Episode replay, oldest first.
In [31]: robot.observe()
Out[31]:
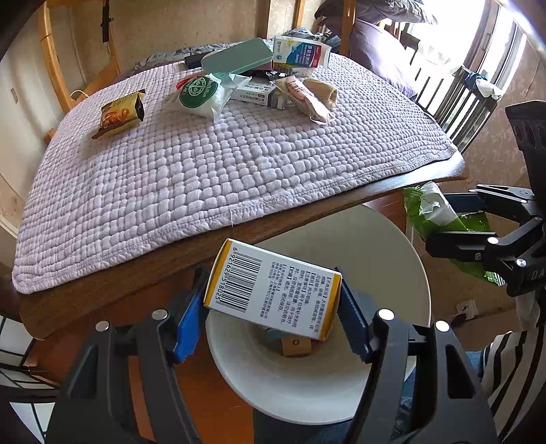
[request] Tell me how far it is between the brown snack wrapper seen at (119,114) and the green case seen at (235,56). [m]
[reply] Looks like 0.158 m.
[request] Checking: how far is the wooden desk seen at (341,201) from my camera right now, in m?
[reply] 0.181 m or so.
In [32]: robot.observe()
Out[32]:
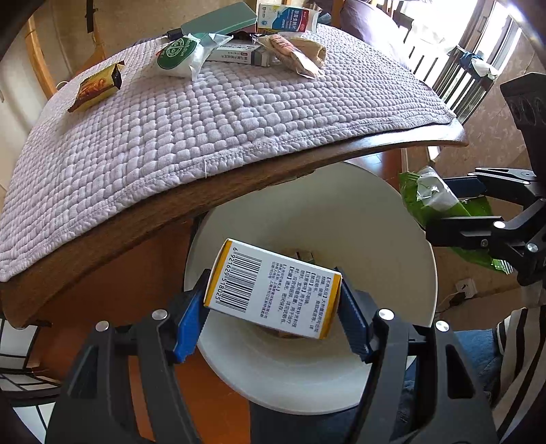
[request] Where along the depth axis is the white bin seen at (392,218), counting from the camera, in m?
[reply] I'd estimate 0.226 m.
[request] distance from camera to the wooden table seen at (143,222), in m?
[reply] 0.107 m or so.
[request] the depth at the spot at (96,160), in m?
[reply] I'd say 0.115 m.
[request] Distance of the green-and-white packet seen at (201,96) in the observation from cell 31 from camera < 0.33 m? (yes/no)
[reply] yes
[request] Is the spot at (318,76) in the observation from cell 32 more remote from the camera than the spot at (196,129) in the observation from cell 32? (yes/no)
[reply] yes
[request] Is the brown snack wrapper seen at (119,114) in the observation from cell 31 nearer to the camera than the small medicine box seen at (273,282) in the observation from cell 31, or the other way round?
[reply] That would be the small medicine box.
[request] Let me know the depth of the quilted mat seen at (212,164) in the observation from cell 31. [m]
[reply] I'd estimate 0.173 m.
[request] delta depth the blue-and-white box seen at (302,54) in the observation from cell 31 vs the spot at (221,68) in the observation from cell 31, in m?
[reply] 0.055 m behind.
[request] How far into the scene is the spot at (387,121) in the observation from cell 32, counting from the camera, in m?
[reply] About 0.162 m.
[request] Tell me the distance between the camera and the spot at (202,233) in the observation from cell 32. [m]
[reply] Somewhere near 0.178 m.
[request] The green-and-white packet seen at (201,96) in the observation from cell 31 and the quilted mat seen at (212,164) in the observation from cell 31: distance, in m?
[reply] Looks like 0.085 m.
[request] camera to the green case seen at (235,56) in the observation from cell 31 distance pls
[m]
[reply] Estimated at 0.200 m.
